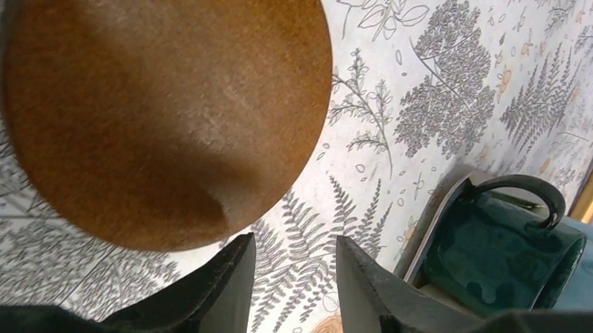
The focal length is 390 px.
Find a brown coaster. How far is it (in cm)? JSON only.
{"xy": [167, 67], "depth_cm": 11.2}
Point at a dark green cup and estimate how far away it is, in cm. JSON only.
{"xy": [502, 257], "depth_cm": 26.5}
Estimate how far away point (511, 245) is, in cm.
26.5
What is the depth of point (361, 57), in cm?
17.7
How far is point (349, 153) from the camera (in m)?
0.201
